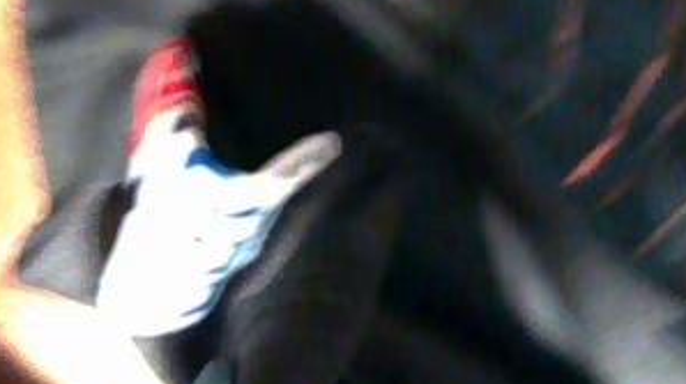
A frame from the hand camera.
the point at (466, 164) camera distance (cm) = 10.4
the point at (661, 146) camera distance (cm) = 9.6
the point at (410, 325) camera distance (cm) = 11.5
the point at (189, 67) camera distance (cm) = 10.6
